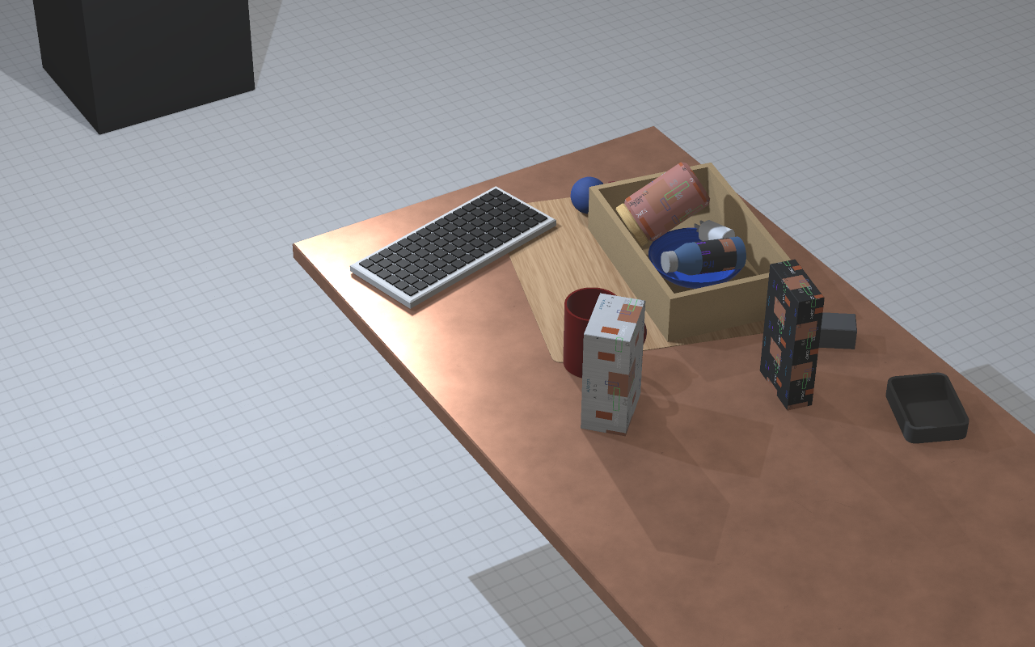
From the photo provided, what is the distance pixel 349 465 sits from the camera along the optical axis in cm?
386.3

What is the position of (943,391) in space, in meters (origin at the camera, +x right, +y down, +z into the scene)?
(0.583, 0.092, 2.902)

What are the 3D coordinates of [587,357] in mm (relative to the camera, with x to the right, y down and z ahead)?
(91, 45, 2762)

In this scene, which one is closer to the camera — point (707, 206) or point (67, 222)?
point (707, 206)

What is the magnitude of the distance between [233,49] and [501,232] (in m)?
1.829

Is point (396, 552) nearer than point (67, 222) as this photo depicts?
Yes

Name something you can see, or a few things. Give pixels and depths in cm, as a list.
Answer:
- bottle (706, 256): 302.3 cm
- jar (663, 204): 308.1 cm

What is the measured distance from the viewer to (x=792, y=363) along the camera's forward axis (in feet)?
9.256

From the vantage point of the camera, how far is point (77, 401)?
4.003 metres

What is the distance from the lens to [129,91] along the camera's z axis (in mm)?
4733

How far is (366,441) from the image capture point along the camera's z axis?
12.853 feet

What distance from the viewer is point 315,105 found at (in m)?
4.863

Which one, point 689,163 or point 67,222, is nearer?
point 689,163

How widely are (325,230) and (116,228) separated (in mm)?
439

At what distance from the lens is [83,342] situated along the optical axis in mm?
4149

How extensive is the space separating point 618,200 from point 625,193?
0.014m

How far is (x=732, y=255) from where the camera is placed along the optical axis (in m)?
3.037

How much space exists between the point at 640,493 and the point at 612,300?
0.260 m
